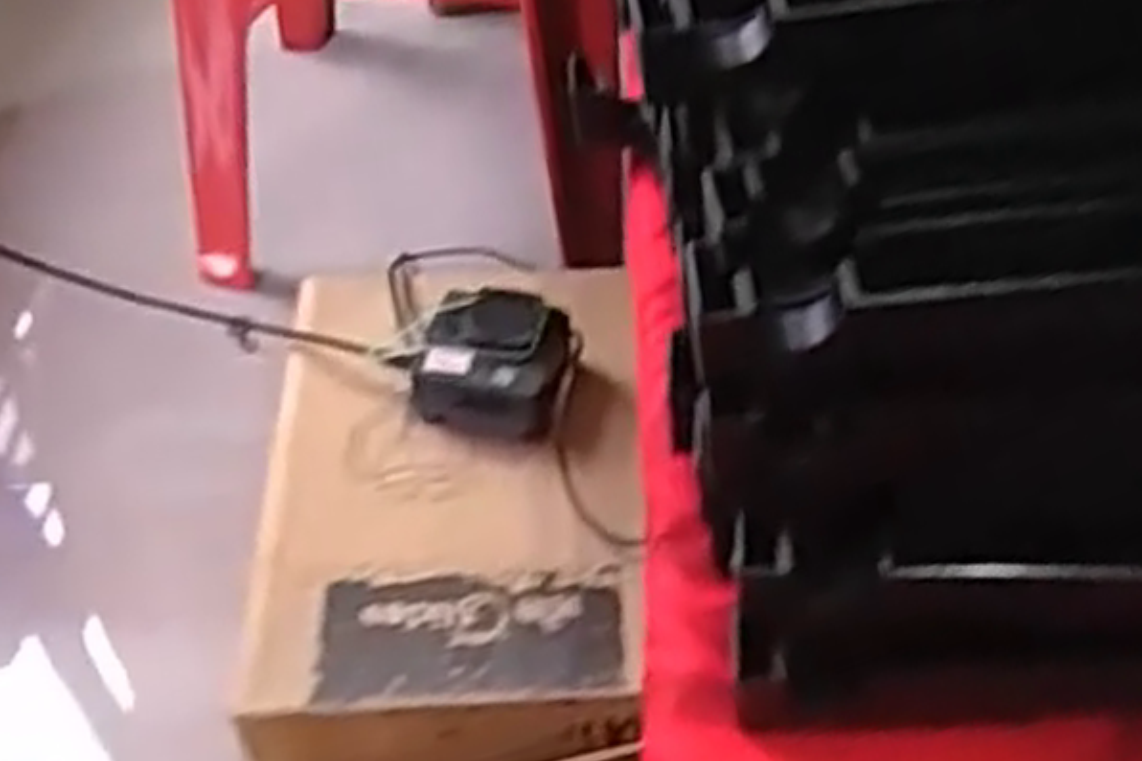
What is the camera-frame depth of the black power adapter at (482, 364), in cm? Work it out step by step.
Edges: (410, 364), (569, 364)
Real size parallel to the image plane ≈ 9.6 cm
Size in pixels = 569 - 410 = 159 px
Focal length ≈ 1450 px
Distance from the camera = focal length * real size / size in pixels = 1450 * 9.6 / 159 = 87.5 cm
